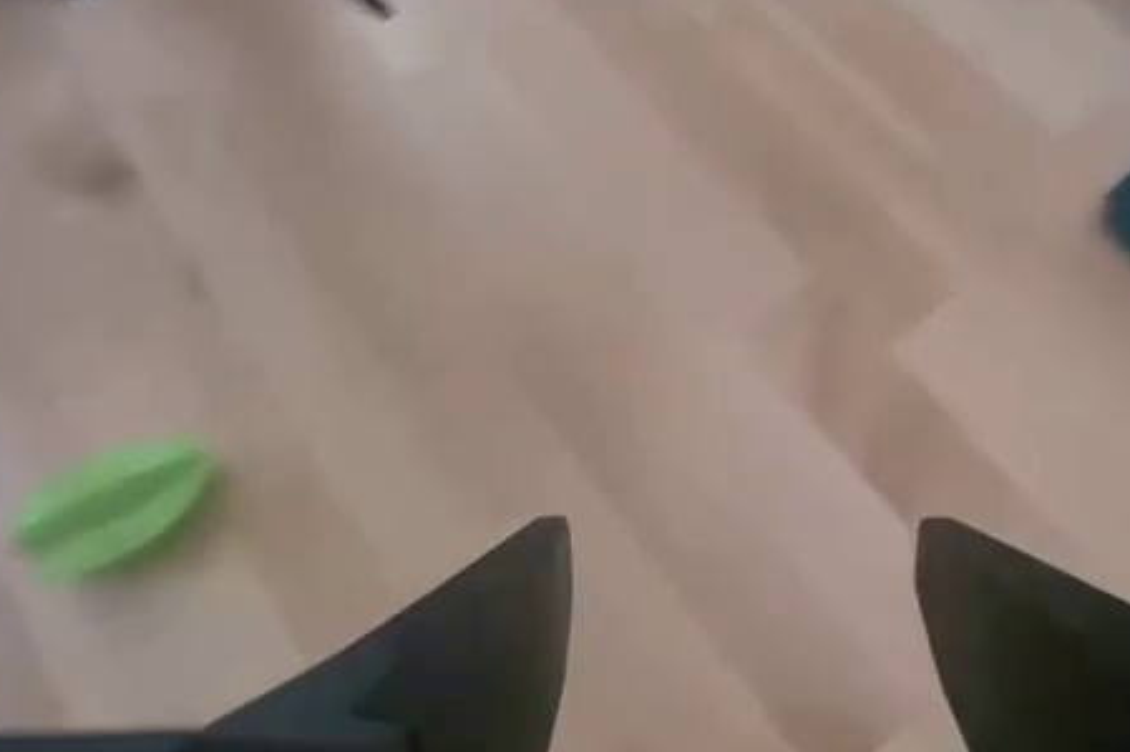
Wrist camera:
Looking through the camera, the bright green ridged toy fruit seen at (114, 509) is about 34 cm away.
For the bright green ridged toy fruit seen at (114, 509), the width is 5 cm.
